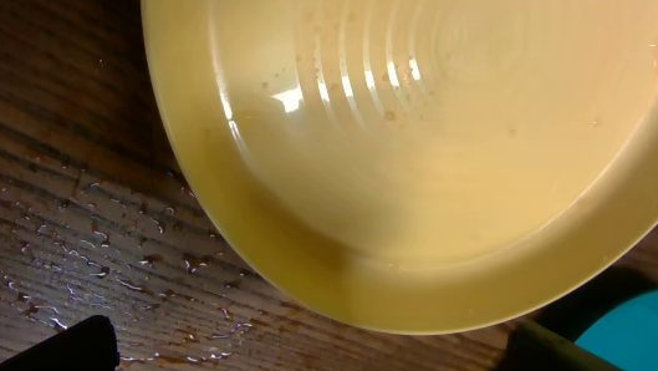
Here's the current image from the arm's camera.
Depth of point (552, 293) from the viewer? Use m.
around 0.150 m
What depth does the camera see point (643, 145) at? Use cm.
around 15.4 cm
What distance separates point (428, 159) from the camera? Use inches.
around 5.6 in
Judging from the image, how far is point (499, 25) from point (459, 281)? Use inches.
around 3.6 in
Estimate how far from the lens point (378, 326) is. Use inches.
around 5.3 in
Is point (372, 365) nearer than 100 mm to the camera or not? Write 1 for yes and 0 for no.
0
